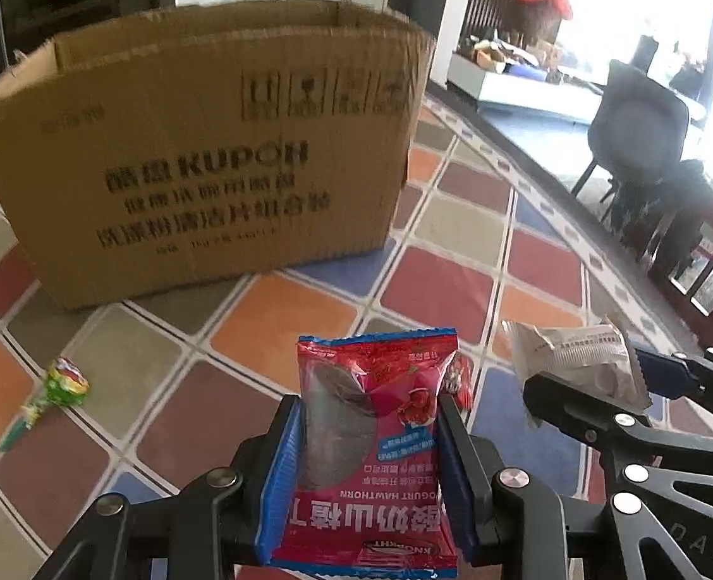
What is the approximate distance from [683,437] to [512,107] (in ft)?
8.63

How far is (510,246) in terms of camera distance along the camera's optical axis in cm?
29.6

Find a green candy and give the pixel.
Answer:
(57, 389)

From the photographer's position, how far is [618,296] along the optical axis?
276 mm

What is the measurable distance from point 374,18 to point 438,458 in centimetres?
25.1

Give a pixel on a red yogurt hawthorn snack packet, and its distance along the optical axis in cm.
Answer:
(374,446), 10.6 cm

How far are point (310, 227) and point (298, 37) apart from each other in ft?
0.37

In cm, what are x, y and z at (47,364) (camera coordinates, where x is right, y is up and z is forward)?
(-19.2, -4.3, 18.1)

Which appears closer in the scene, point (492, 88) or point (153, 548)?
point (153, 548)

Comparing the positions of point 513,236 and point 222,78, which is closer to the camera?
point 222,78

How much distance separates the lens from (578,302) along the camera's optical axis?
0.26 m

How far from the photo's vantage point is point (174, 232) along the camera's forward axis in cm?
19.4

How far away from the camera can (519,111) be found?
2.27m

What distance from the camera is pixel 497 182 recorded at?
36.2cm

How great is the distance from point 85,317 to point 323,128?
0.19m

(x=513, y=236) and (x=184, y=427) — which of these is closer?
(x=184, y=427)

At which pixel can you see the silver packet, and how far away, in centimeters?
(572,357), 14.1 centimeters

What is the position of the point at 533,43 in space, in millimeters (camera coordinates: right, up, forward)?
(1202, 1722, 2097)

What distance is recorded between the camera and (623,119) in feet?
3.31

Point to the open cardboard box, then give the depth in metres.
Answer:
(207, 161), 0.169 metres

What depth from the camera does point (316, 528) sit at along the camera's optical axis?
0.10m
